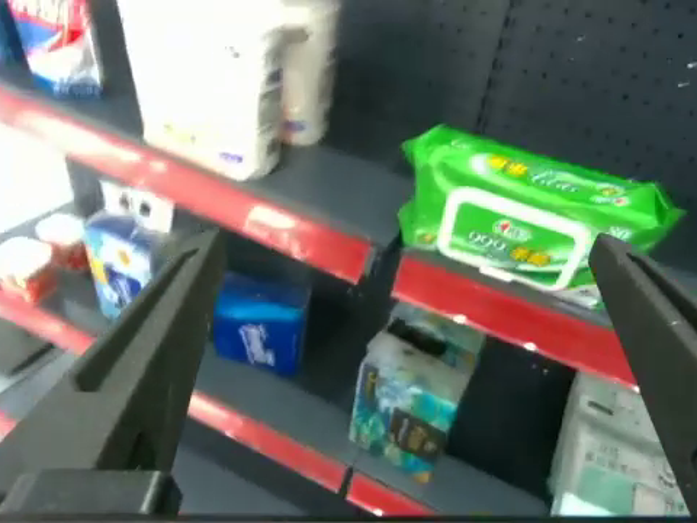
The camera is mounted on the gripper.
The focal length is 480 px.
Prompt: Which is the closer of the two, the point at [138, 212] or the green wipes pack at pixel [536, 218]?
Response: the green wipes pack at pixel [536, 218]

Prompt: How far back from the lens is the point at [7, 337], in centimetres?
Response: The point at [7, 337] sits about 176.7 centimetres away.

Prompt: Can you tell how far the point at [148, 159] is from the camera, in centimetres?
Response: The camera is 52.6 centimetres from the point at [148, 159].

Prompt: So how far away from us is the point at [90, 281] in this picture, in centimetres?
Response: It's 98.1 centimetres away.

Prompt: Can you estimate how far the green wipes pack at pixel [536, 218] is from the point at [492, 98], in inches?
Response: 12.6 inches or so.

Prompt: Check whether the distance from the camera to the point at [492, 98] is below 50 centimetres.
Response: No.

